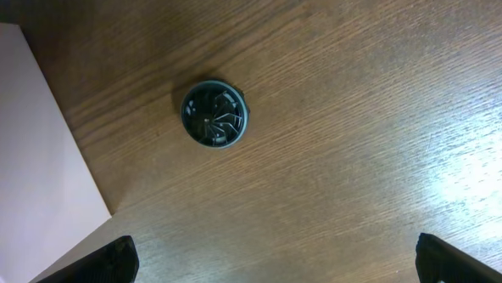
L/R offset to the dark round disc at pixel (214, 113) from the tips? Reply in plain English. With respect to the gripper tips, the lateral displacement of the dark round disc at pixel (214, 113) is 4.2 centimeters to the left.
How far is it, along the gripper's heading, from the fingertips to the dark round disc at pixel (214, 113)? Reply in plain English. The gripper's remaining advance to be level with the dark round disc at pixel (214, 113) is 13.0 centimeters.
